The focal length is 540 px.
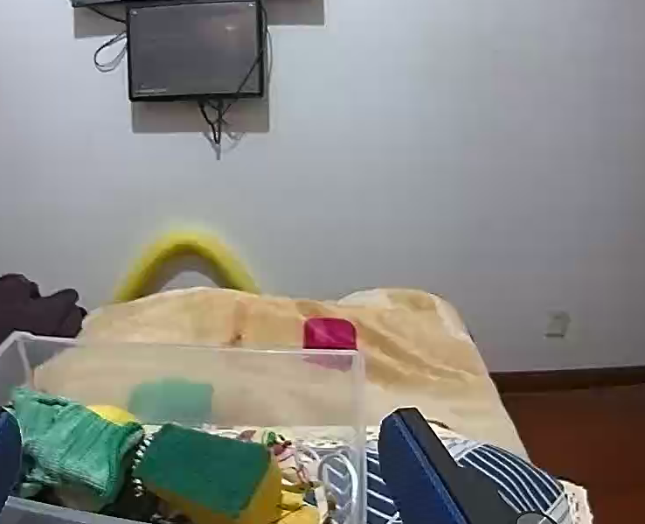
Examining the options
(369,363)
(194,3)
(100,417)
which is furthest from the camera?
(194,3)

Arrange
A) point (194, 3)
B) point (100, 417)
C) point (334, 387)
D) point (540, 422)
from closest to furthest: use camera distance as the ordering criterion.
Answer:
point (100, 417) → point (334, 387) → point (194, 3) → point (540, 422)

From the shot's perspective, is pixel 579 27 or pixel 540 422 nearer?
pixel 579 27

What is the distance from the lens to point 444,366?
2.769ft

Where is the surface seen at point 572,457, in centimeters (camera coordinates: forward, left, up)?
(152.2, -83.1, -59.5)

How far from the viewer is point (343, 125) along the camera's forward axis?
62.65 inches

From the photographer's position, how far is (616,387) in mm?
1903

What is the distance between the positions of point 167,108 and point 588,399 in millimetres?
1788

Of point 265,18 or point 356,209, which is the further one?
point 356,209

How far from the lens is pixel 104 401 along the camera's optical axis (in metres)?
0.369

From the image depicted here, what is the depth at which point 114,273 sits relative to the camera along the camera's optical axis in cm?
167.0

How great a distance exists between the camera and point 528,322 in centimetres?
181.9

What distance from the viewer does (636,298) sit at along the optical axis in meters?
1.826

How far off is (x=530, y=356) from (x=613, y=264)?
0.455 m

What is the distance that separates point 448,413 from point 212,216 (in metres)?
1.096

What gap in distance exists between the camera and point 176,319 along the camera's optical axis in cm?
83.9

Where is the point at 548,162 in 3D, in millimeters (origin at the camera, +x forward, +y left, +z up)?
(1660, -758, 322)

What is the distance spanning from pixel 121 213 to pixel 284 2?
32.60 inches

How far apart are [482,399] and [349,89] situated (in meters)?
1.065

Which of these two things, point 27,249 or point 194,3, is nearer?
point 194,3

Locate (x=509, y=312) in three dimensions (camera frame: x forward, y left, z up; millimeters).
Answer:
(1803, -660, -167)

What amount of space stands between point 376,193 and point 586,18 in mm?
971

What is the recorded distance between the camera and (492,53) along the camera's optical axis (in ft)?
5.101
